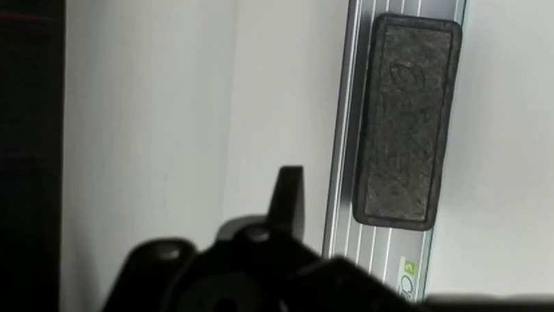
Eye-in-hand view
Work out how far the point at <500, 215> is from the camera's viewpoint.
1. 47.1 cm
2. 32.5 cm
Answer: 2.
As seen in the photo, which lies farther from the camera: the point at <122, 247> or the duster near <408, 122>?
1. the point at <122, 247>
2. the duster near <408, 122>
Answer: 1.
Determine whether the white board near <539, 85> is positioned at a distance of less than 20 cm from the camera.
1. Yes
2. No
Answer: 2.
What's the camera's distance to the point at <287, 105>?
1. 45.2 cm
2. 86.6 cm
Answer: 1.
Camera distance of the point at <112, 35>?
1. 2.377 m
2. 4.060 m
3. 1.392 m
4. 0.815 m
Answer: 4.
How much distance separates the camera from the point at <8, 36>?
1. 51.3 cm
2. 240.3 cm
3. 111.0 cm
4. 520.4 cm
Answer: 3.
